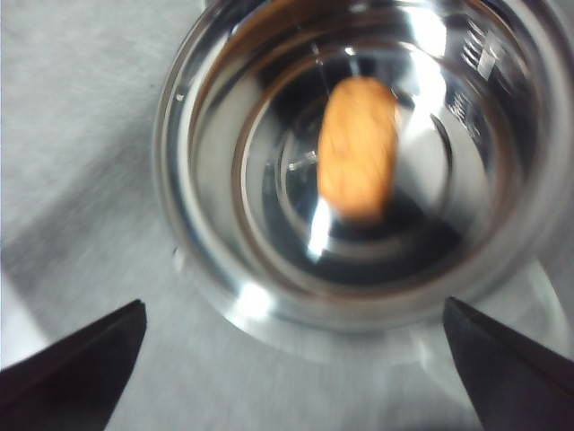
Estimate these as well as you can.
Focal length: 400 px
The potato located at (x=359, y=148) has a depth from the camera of 255 mm.
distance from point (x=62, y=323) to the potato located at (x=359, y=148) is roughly 335 mm
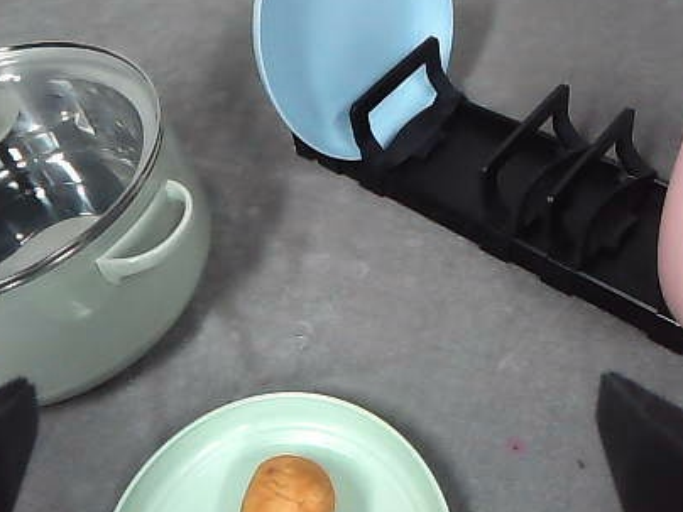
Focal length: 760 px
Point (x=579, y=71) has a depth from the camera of 671 mm.
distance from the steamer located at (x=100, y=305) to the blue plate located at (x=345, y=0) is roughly 302 mm
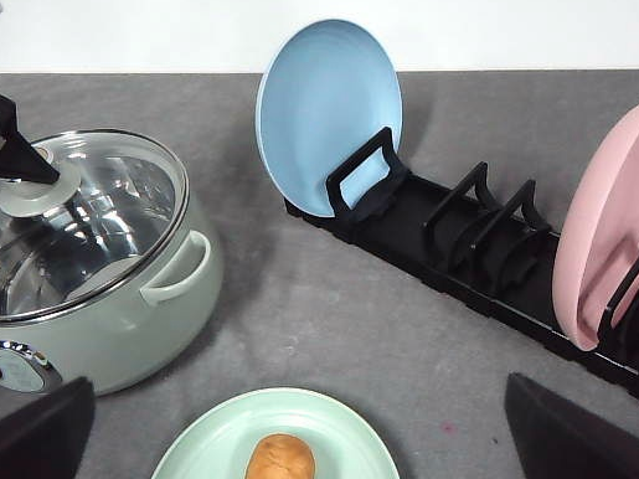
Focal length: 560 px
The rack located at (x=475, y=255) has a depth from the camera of 502 mm.
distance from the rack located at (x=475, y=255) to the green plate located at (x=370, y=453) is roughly 194 mm
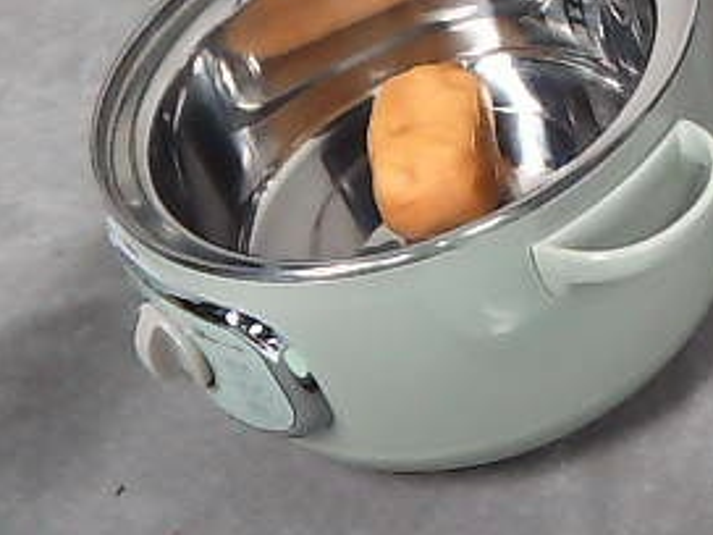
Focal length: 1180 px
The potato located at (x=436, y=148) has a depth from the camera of 474 mm.
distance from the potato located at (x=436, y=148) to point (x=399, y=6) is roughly 95 mm
